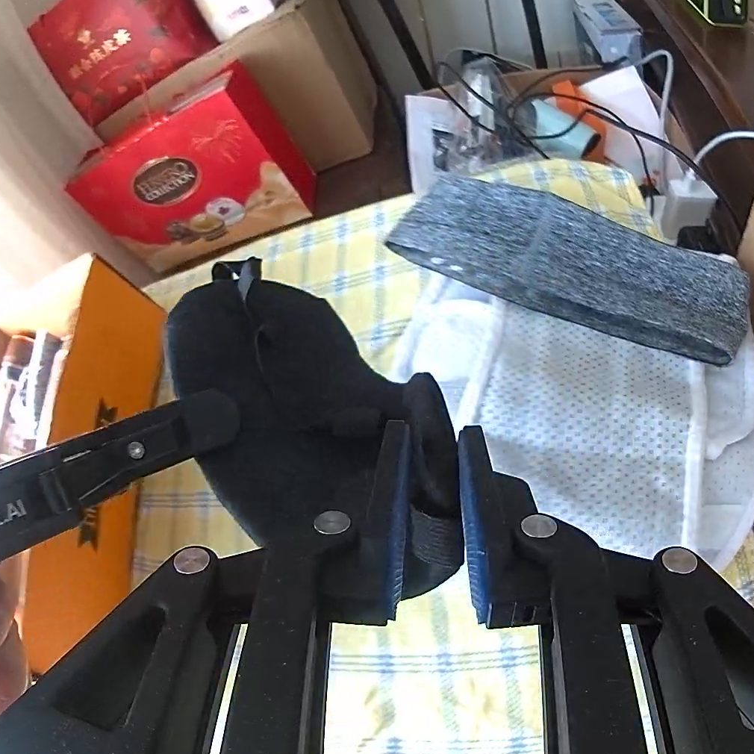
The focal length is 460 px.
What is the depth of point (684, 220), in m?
0.43
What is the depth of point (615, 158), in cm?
54.0
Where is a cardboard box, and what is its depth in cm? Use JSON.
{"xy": [75, 576], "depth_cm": 17.7}
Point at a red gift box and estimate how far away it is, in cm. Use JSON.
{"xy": [200, 178], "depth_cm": 54.5}
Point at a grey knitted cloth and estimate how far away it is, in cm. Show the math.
Location: (523, 246)
Endpoints: (554, 316), (594, 213)
Size in the image = √((594 − 554)² + (316 − 213)²) = 110 px
Actual size ≈ 5.7 cm
Depth = focal length × actual size / size in the image = 460 × 5.7 / 110 = 23.8 cm
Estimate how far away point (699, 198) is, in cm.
40.7
